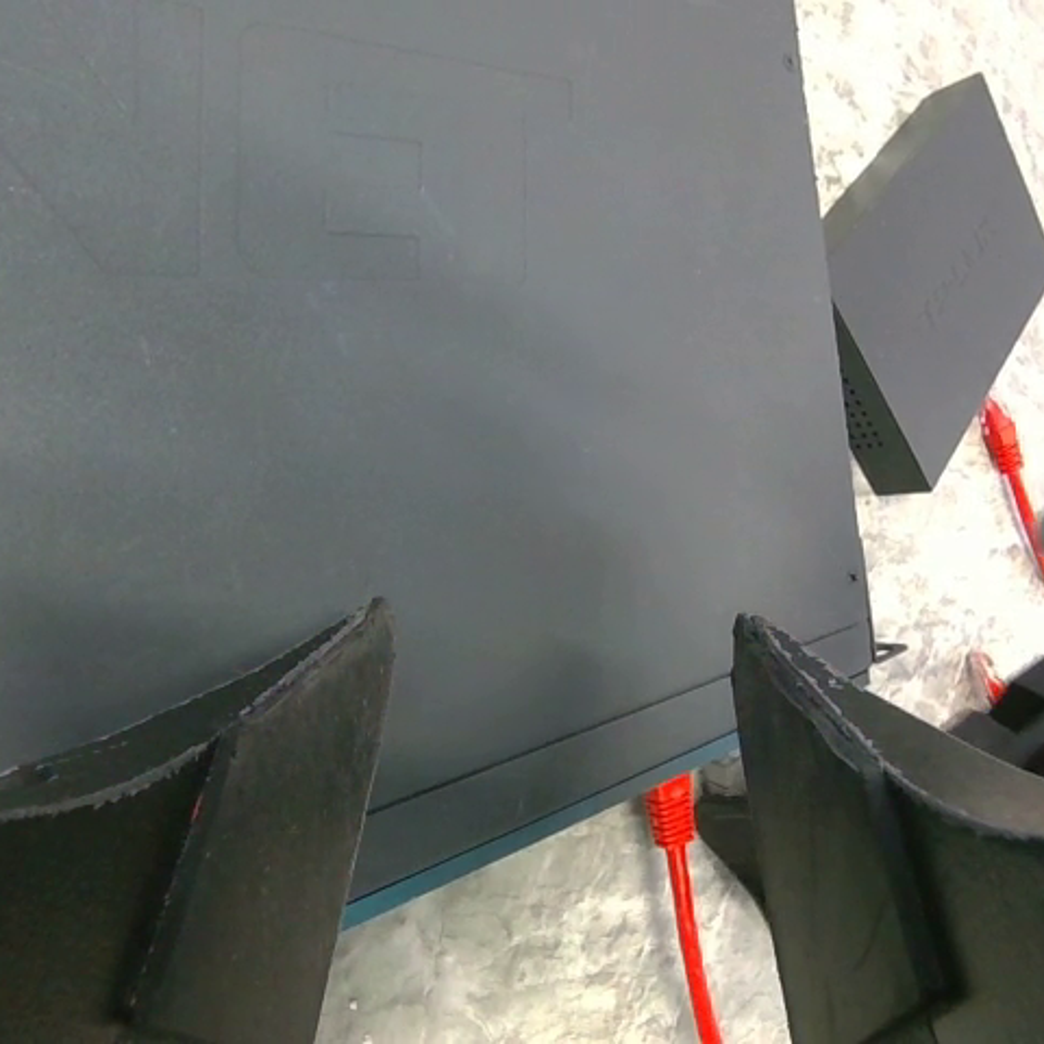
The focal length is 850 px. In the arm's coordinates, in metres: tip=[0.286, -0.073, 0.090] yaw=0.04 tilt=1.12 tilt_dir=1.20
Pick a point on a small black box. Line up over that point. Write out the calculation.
Small black box: at (942, 266)
Where the gripper would land: (456, 623)
Gap right in the image ~ 0.218 m
Gap up in the image ~ 0.139 m
Image right, in the arm's axes = (cos(yaw), sin(yaw)) = (cos(0.04), sin(0.04)) = (0.999, 0.040)
Image up, in the arm's axes = (-sin(yaw), cos(yaw)) = (-0.040, 0.999)
Move = gap right * image right + gap up * image up = 0.218 * (0.999, 0.040) + 0.139 * (-0.040, 0.999) = (0.212, 0.148) m
New position = tip + move = (0.286, -0.073) + (0.212, 0.148) = (0.498, 0.075) m
Length of the move = sqrt(0.212**2 + 0.148**2) = 0.259 m
Lined up already (within 0.02 m)? 0.259 >= 0.02, so no
